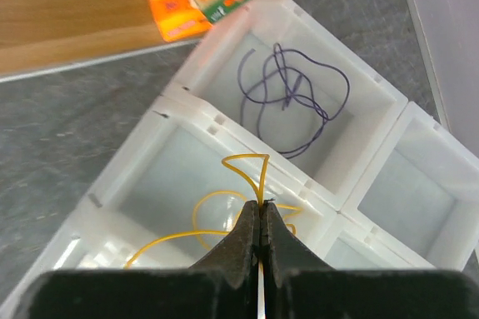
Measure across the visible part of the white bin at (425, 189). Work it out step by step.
True size ≈ 11.8 cm
Edge pixels: (393, 250), (462, 145)
Apparent size = sqrt((462 - 393)^2 + (250 - 145)^2) = 126 px
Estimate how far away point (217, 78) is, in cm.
32.3
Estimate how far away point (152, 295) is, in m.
0.033
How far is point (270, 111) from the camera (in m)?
0.337
